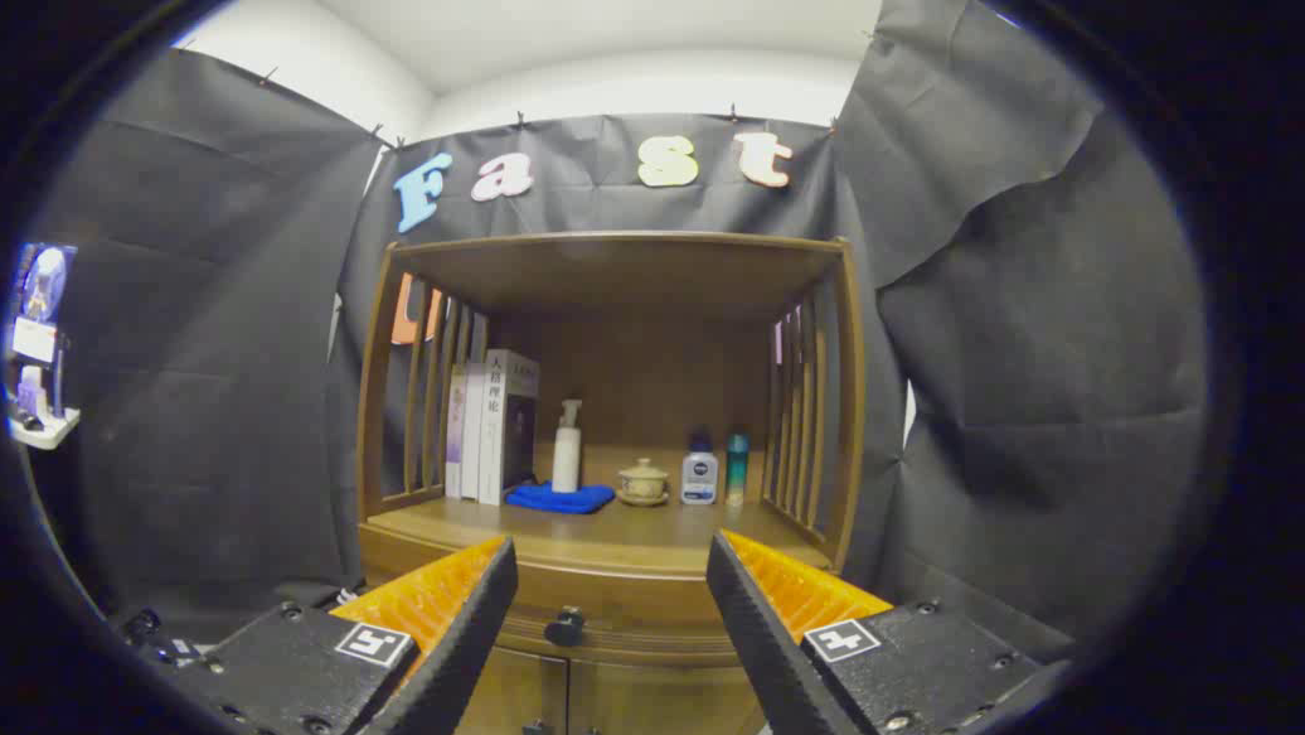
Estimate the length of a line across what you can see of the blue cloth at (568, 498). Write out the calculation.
Physical span ≈ 15.6 cm
Opposite edges: (509, 494), (609, 501)
Span in the image = √((609 - 509)² + (501 - 494)²) = 100 px
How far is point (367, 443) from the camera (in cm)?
41.6
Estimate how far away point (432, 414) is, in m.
0.58
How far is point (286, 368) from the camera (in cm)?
91.7
